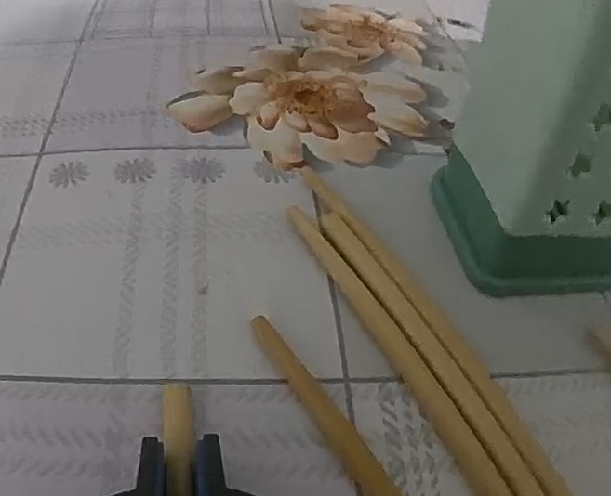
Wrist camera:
Please tell me the depth of the point at (530, 384) as seen from the camera. Measure in inches.
6.1
What's the length of the vector from the point at (212, 353) to the point at (123, 57) (inches)?
6.8
does the camera sit more than 11 inches from the point at (66, 202)
no
How far away does the point at (123, 57) sit from the point where this was shot (inches)?
10.0
